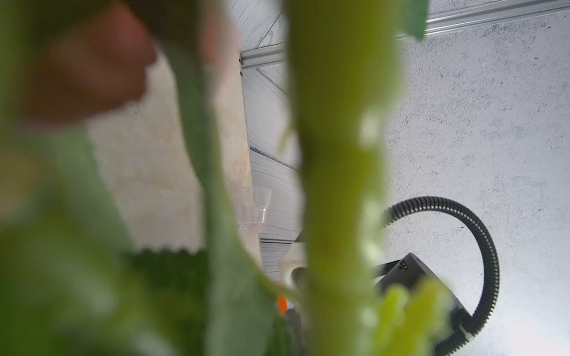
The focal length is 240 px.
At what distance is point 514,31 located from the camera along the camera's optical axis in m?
0.536

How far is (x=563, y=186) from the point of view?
566 millimetres

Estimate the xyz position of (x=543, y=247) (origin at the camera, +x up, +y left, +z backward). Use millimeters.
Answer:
(-162, -656, -590)

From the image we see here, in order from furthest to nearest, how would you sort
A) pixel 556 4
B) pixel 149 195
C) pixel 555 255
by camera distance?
pixel 555 255 → pixel 556 4 → pixel 149 195

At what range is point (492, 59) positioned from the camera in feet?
1.813

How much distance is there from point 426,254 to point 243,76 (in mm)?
645

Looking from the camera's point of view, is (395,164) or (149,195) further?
(395,164)

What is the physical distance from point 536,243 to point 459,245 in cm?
17.8

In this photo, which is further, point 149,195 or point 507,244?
point 507,244

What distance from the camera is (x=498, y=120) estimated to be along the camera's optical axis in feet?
1.872

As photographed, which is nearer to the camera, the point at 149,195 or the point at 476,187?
the point at 149,195

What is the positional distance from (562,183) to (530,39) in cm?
33.7

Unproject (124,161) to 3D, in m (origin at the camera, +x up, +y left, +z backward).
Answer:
(0.014, 0.137, -0.212)

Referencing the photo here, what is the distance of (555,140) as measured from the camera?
557mm

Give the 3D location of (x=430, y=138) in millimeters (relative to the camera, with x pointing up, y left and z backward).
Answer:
(97, -374, -602)

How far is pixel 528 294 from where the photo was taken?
61.0 cm

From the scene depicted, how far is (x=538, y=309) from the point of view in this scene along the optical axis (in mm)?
611

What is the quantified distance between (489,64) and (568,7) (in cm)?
17.1

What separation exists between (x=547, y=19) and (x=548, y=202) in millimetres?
409

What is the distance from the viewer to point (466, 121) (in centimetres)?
58.3

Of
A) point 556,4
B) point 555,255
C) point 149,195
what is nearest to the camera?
point 149,195

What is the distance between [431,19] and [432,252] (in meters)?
0.545

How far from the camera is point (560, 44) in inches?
20.78
